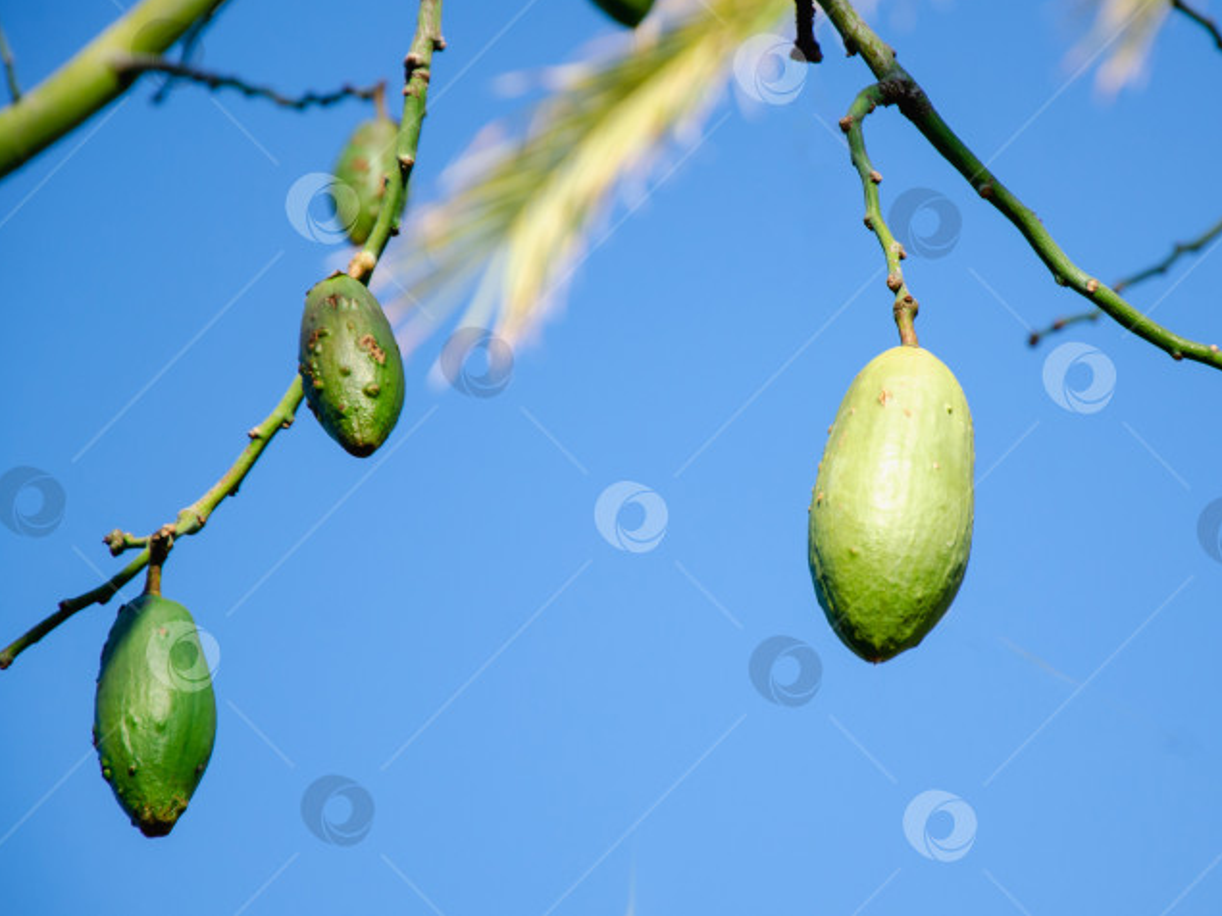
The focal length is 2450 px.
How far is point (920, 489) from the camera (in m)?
1.139
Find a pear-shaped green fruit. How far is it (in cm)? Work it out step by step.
Location: (893, 505)
Edges: (874, 659), (913, 347)
Size in the image = sqrt((913 - 874)**2 + (659 - 347)**2) = 314 px
True size ~ 14.6 cm
Distance = focal length * true size / size in the image = 2450 * 14.6 / 314 = 113.9 cm
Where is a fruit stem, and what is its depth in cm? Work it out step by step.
Location: (874, 203)
Edges: (861, 91), (907, 345)
Size in the image = sqrt((907 - 861)**2 + (345 - 91)**2) = 258 px
True size ~ 12.3 cm
Distance = focal length * true size / size in the image = 2450 * 12.3 / 258 = 116.8 cm
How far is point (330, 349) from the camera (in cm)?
115.6
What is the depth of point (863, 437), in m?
1.157
